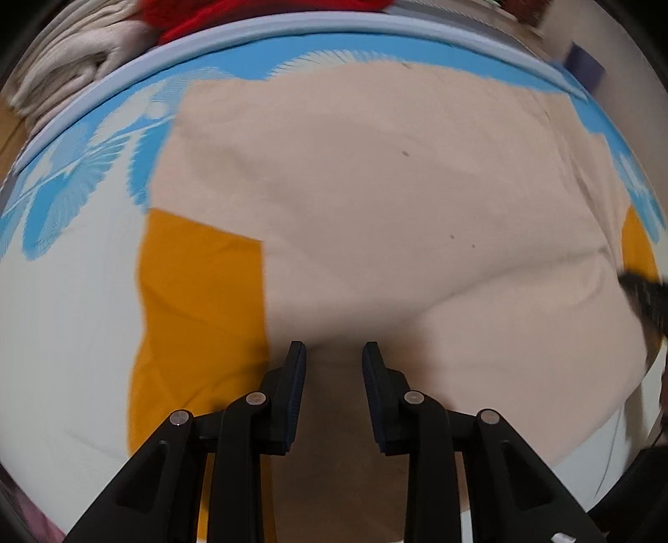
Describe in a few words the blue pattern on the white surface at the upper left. Leaf- or feather-like shapes with fine lines
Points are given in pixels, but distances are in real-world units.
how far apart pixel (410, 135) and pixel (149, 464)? roughly 0.244 meters
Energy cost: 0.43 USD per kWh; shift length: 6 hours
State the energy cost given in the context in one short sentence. The energy cost is 0.43 USD per kWh.
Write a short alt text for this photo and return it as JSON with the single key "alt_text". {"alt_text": "A black robotic gripper above a beige and orange cloth spread on a white and blue surface"}
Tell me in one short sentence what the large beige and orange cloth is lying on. The cloth is lying on a white surface with a blue printed design.
